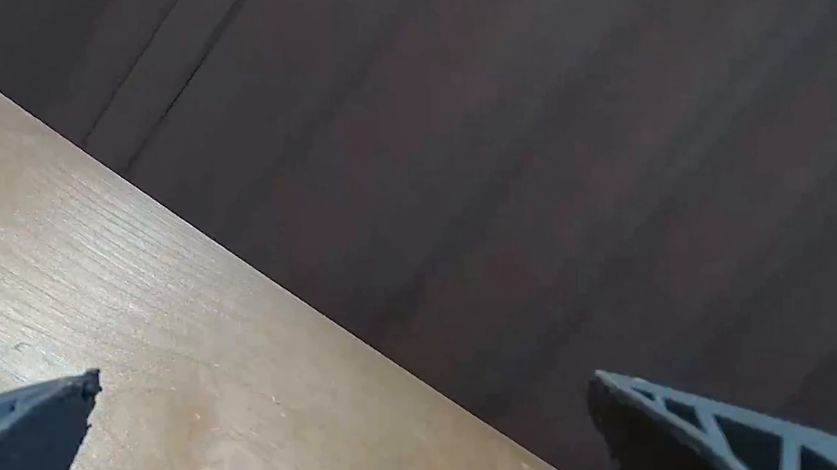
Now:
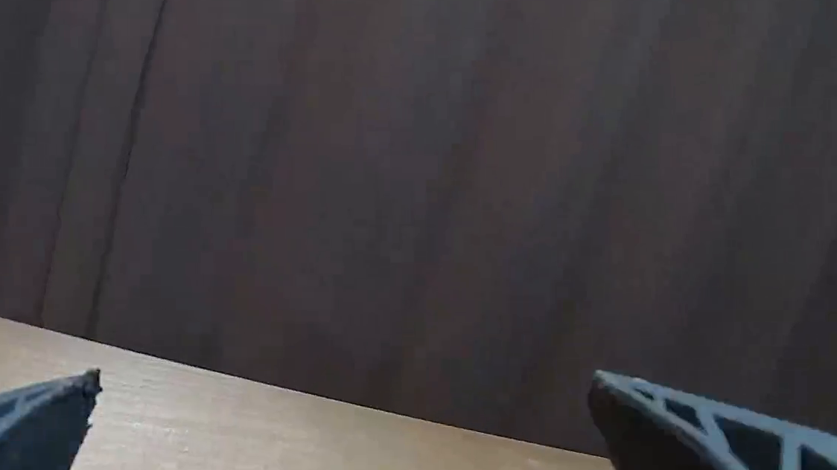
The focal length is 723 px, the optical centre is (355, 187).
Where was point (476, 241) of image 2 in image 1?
[495, 249]
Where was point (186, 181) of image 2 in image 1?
[253, 94]
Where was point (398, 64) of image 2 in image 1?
[491, 61]
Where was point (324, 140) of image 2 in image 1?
[395, 104]
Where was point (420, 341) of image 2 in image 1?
[408, 321]
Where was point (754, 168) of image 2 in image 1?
[769, 278]
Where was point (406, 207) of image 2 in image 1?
[445, 194]
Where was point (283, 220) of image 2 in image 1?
[328, 164]
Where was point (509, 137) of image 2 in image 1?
[564, 166]
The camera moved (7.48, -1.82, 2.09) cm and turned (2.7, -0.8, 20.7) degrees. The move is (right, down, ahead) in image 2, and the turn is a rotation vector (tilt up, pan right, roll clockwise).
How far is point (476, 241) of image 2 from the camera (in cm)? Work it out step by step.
Same point in image 1: (495, 249)
Lens distortion: small
With the camera's turn undone = (495, 249) rotated by (-2.7, 0.8, -20.7) degrees = (525, 227)
Parallax in x = 525 - 476 = 49 px
Pixels from centre = 525 - 355 = 170 px
Depth = (focal length * move right - pixels from centre * move ahead) / parallax = (723 * 7.48 - 170 * 2.09) / 49 = (5408.04 - 355.3) / 49 = 5052.74 / 49 = 103.1 cm
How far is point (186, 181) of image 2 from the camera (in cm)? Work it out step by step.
Same point in image 1: (253, 94)
Lens distortion: small
With the camera's turn undone = (253, 94) rotated by (-2.7, 0.8, -20.7) degrees = (243, 168)
Parallax in x = 243 - 186 = 57 px
Pixels from centre = 243 - 355 = -112 px
Depth = (focal length * move right - pixels from centre * move ahead) / parallax = (723 * 7.48 - (-112) * 2.09) / 57 = (5408.04 - (-234.08)) / 57 = 5642.12 / 57 = 99.0 cm
